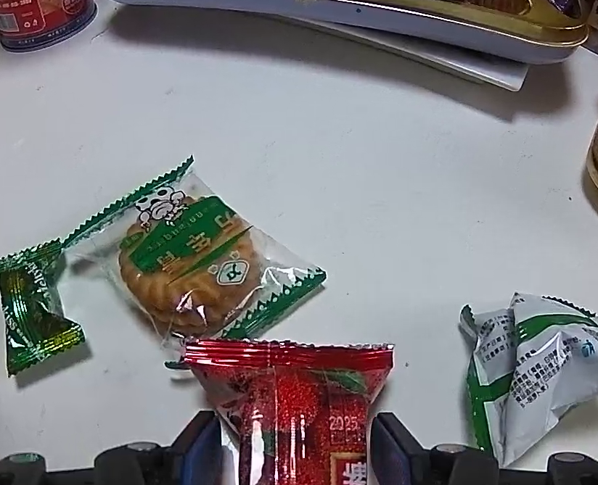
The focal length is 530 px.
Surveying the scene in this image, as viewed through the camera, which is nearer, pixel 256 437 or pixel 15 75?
pixel 256 437

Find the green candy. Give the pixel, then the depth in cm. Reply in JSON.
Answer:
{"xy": [33, 317], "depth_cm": 18.4}

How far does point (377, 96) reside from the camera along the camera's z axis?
0.927 feet

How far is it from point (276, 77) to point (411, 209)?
4.53 inches

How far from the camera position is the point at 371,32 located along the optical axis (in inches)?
11.27

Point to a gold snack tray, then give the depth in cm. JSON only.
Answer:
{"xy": [504, 24], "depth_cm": 24.6}

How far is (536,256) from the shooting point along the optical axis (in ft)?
0.719

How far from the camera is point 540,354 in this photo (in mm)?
153

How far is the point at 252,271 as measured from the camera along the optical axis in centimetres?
19.0

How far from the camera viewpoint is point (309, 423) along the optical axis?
134 millimetres

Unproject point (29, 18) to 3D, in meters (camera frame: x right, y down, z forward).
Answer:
(-0.177, -0.153, 0.306)

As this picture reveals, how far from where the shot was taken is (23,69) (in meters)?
0.311

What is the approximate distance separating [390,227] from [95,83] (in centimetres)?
19.3

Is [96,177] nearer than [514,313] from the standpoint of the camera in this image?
No

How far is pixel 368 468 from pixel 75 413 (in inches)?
4.20

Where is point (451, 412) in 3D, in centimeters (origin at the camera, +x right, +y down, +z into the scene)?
(5.3, 5.8, 17.7)

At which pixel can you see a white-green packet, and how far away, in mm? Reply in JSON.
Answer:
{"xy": [541, 372], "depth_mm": 150}

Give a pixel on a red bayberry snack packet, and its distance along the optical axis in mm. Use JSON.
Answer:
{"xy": [297, 455], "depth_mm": 131}

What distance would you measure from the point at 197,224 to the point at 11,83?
0.670ft

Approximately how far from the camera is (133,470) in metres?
0.082

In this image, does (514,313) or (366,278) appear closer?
(514,313)
